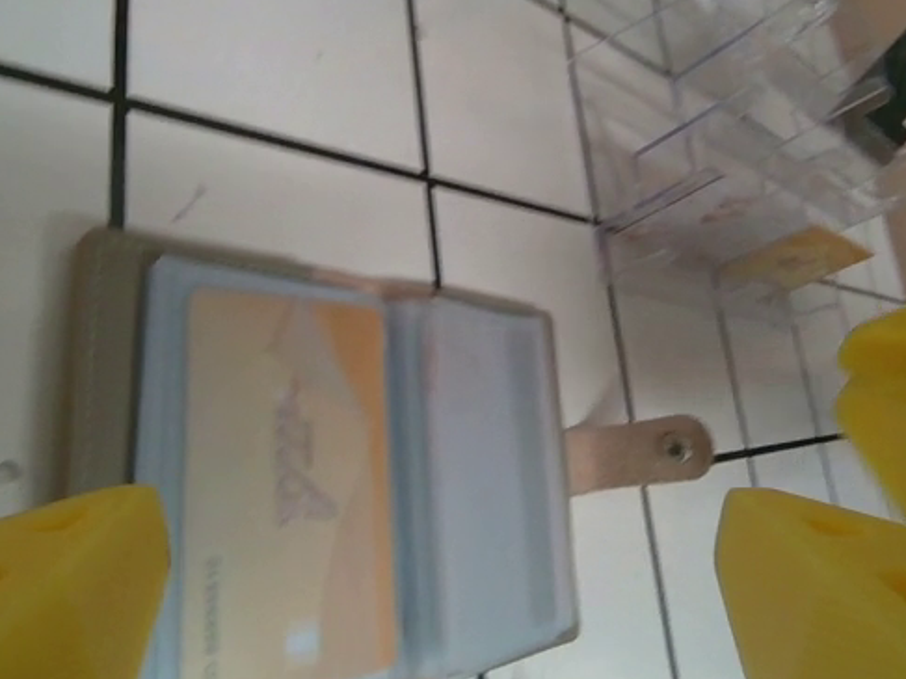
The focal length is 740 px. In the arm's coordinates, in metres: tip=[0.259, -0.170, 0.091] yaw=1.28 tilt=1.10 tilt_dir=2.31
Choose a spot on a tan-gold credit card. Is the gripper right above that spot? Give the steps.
Tan-gold credit card: at (283, 482)
Where the gripper would land: (148, 536)
Gap right in the picture: about 0.026 m
Gap up in the picture: about 0.012 m
Picture right, in the arm's axes = (cos(yaw), sin(yaw)) = (cos(1.28), sin(1.28)) = (0.287, 0.958)
Picture up, in the arm's axes = (-sin(yaw), cos(yaw)) = (-0.958, 0.287)
Move = gap right * picture right + gap up * picture up = 0.026 * (0.287, 0.958) + 0.012 * (-0.958, 0.287) = (-0.004, 0.028) m
Target = tip + move = (0.259, -0.170) + (-0.004, 0.028) = (0.255, -0.142) m
Length of the move = sqrt((-0.004)^2 + 0.028^2) = 0.028 m
Lined up (within 0.02 m)? 0.028 >= 0.02, so no
